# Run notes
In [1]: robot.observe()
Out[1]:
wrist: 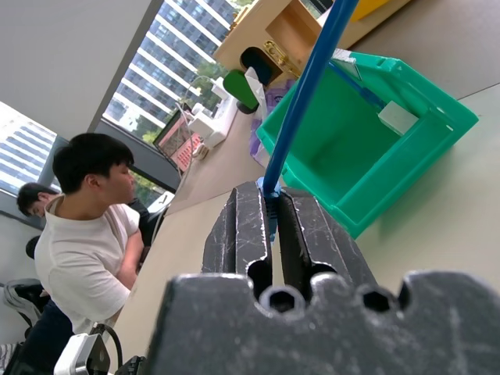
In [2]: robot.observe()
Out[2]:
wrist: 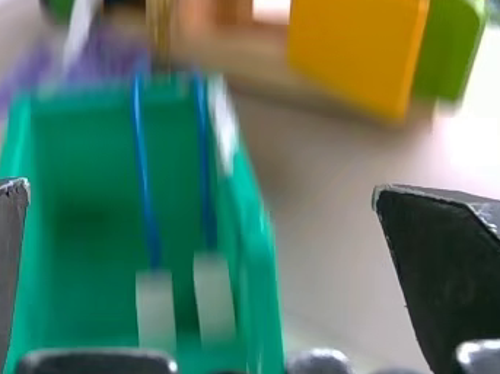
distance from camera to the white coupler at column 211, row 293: 25.3 cm
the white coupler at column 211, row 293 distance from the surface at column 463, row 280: 18.0 cm
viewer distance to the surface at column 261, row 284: 20.4 cm
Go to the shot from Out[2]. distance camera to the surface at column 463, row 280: 8.2 cm
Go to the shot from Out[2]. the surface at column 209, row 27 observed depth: 46.9 cm
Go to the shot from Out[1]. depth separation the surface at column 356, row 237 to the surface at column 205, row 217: 36.0 cm
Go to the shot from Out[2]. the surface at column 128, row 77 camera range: 41.7 cm
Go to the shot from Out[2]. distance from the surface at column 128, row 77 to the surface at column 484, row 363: 39.0 cm
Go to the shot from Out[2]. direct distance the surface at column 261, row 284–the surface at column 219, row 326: 5.5 cm
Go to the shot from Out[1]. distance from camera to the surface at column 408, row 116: 24.5 cm
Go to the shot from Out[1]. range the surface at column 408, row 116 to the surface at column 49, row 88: 116.2 cm
